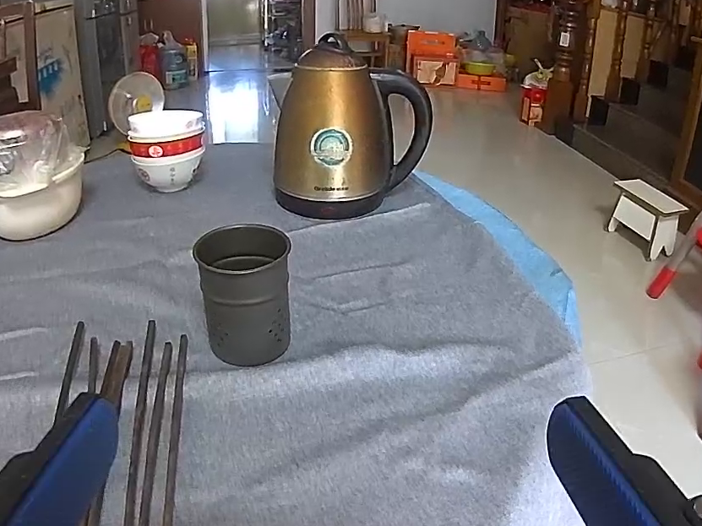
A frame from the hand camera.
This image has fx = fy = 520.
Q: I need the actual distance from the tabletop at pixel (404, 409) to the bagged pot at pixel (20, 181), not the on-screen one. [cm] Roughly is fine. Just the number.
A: 54
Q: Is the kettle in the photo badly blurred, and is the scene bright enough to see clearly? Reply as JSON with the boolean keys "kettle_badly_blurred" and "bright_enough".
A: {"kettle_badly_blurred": false, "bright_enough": true}
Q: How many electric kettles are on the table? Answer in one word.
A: One
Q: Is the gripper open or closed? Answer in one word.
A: Open
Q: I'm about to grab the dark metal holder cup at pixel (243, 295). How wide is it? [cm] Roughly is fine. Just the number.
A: 7
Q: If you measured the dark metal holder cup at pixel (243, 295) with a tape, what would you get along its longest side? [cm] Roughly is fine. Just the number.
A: 13
